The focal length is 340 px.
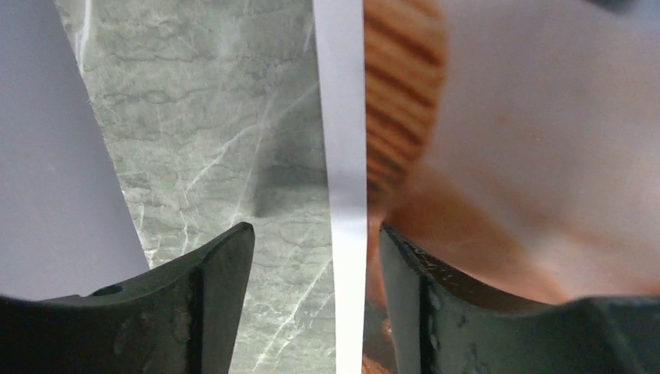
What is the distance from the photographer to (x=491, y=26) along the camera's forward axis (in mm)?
99

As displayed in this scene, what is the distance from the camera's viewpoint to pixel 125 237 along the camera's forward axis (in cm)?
18.3

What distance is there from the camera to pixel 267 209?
0.156 meters

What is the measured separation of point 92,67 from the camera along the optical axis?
132mm

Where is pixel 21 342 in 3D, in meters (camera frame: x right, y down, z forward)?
(-0.037, 0.018, 0.040)

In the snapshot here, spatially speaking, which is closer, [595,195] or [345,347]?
[595,195]

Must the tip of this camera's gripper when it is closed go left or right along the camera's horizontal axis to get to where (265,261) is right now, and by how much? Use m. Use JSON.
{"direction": "left", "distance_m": 0.027}

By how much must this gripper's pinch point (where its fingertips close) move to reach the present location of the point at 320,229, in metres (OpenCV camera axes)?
(0.002, 0.001, 0.008)

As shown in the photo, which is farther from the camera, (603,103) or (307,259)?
(307,259)

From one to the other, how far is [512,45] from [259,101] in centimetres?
8.7

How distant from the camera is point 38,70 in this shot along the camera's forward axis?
0.132 m

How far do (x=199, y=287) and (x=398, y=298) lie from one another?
5.9 centimetres

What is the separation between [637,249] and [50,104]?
9.60 inches

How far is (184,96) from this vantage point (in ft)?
0.433

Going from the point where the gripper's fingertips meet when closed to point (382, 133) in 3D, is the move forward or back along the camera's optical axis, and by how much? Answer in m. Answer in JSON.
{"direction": "back", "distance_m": 0.025}

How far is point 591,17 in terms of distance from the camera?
9.4 centimetres

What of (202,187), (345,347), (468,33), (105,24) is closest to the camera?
(468,33)

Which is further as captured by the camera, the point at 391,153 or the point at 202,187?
the point at 202,187

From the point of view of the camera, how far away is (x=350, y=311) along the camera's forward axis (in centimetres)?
18.3

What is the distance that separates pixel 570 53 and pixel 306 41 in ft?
0.268

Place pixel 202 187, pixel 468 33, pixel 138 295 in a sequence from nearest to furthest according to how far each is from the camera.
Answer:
pixel 138 295, pixel 468 33, pixel 202 187

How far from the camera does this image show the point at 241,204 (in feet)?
0.515

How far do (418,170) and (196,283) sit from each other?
0.087 meters

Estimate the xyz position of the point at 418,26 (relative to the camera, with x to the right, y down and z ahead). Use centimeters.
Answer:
(2.7, -5.0, 10.3)

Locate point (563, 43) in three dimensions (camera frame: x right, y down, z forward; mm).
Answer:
(69, -43, 98)

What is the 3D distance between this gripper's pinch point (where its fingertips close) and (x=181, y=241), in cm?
7.8

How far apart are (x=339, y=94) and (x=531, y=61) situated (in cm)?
6.1
